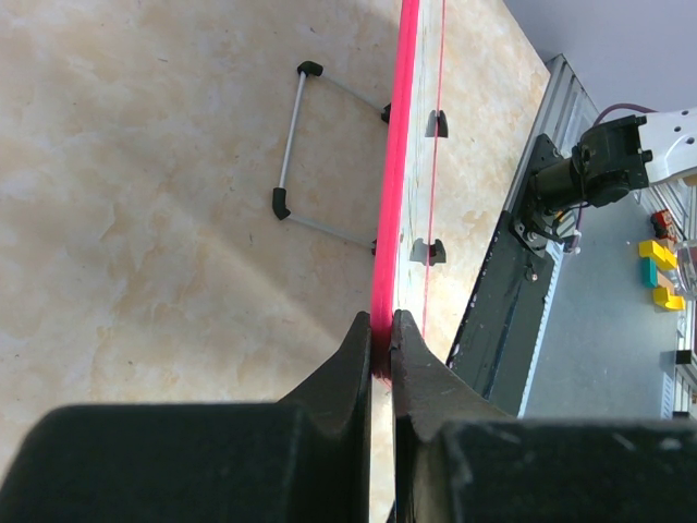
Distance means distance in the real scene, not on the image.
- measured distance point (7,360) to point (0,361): 0.1 in
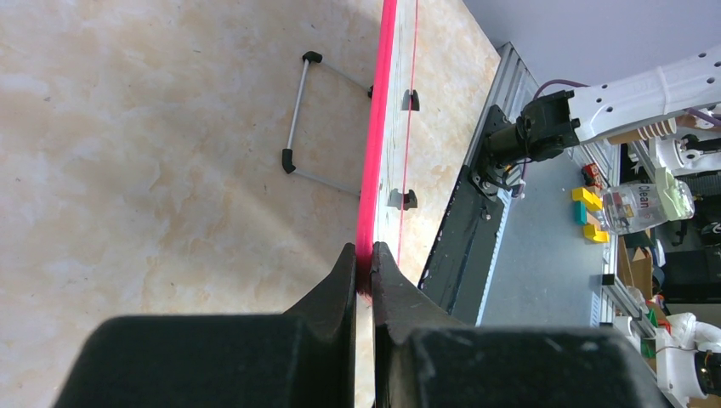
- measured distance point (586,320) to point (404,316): 33.5 in
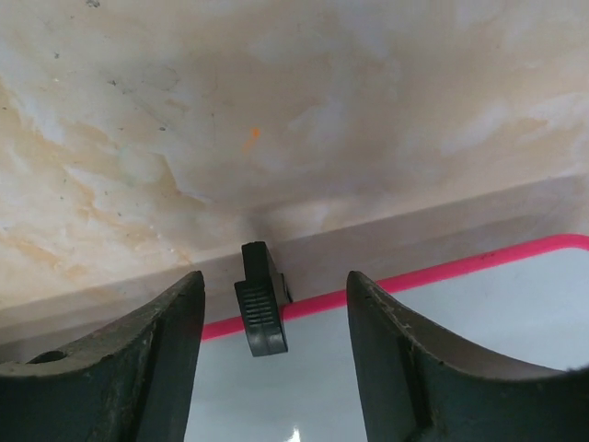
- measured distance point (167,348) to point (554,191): 7.1 in
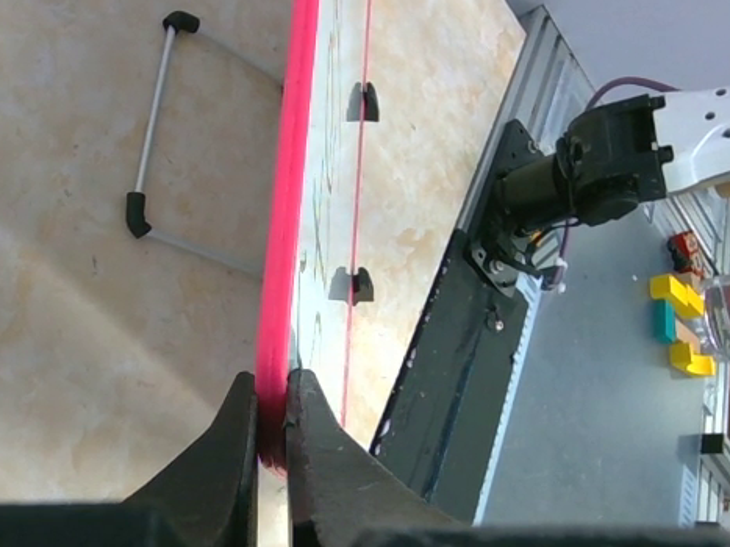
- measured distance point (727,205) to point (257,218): 41.2 in
